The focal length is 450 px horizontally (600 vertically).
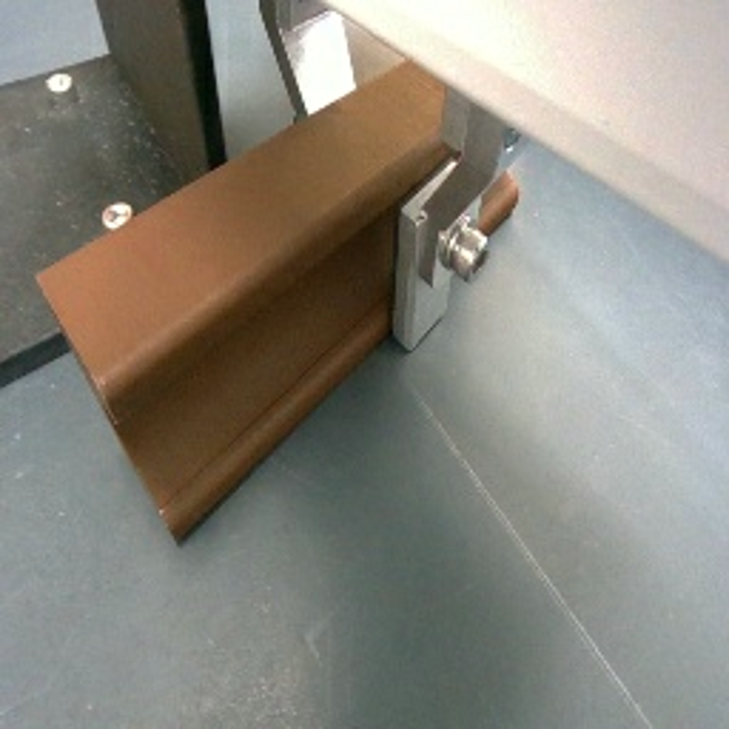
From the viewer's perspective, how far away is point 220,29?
0.24m

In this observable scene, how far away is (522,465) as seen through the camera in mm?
124

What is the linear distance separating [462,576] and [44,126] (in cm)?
19.5

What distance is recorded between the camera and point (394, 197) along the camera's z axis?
12.1 cm

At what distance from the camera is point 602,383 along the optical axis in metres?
0.14

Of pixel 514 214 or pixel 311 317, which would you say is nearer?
pixel 311 317

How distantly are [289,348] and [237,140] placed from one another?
0.324 ft

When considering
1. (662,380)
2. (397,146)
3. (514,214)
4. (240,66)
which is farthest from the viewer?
(240,66)

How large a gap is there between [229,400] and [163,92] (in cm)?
8.3

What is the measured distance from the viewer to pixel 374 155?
4.66 inches

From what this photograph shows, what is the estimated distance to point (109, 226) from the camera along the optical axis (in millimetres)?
141

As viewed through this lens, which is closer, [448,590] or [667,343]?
[448,590]

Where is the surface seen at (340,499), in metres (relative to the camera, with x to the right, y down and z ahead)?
(-0.004, 0.026, 0.116)

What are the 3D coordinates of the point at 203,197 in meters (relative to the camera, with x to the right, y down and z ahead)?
(-0.037, -0.030, 0.108)

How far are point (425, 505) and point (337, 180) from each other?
67mm

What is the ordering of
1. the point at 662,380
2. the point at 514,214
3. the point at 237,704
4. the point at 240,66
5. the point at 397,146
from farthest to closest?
the point at 240,66
the point at 514,214
the point at 662,380
the point at 397,146
the point at 237,704

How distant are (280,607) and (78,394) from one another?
75 millimetres

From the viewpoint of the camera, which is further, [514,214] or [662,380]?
[514,214]

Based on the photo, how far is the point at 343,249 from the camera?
0.12 m

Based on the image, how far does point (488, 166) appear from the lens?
4.37 inches

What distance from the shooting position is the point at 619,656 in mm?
102

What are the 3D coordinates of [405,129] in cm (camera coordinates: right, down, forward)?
(1.4, -5.0, 12.4)

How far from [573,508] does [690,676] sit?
3.5 centimetres
